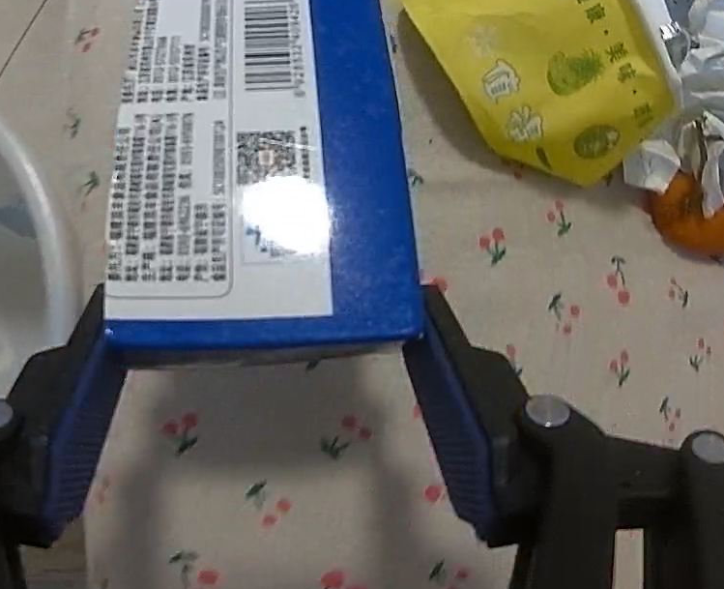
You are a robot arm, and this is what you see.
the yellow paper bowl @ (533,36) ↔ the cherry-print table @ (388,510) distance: 0.15 metres
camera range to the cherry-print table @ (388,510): 0.17 metres
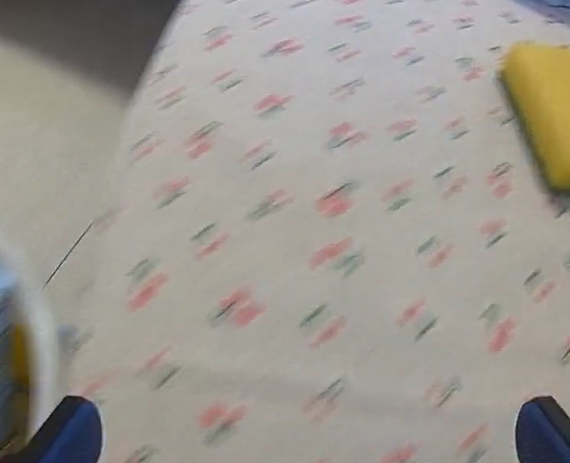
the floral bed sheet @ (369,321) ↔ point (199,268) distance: 0.07 metres
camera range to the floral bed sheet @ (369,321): 0.19 metres
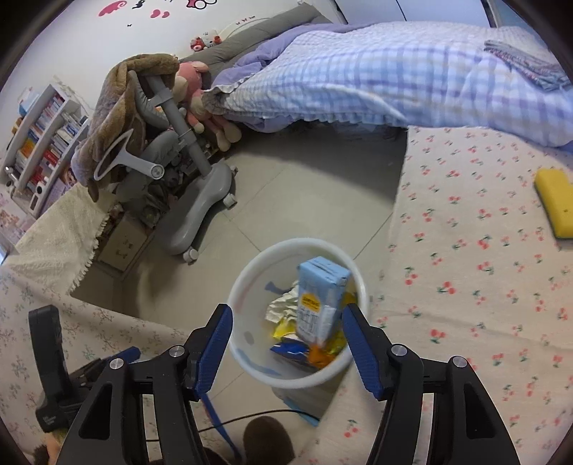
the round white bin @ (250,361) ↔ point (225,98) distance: 1.25 metres
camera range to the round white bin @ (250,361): 0.25 metres
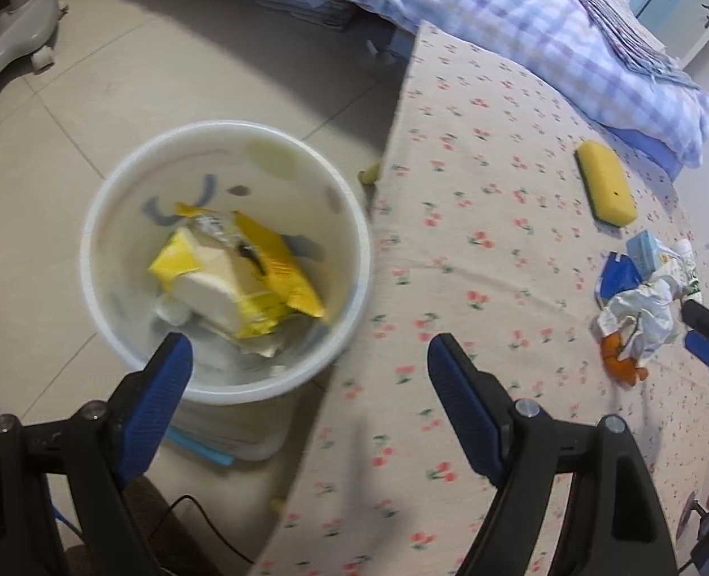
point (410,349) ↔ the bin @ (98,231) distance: 0.20 metres
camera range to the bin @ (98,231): 0.17 metres
